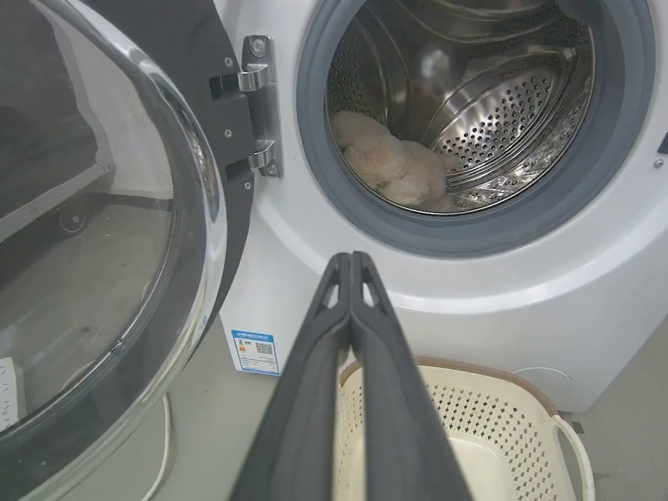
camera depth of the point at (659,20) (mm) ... 245
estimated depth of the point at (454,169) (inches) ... 27.1
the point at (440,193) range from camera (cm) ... 59.3
